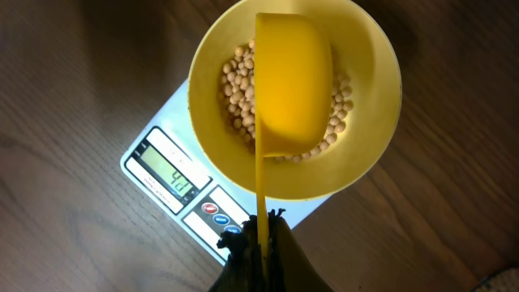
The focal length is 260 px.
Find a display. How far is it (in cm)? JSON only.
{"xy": [160, 166], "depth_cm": 23.2}
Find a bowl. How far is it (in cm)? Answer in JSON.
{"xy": [309, 179], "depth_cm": 17.1}
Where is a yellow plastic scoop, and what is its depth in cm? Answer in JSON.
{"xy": [293, 61], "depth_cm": 10.2}
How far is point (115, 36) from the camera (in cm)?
22.9
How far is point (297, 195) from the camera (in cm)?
15.9
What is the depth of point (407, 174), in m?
0.231
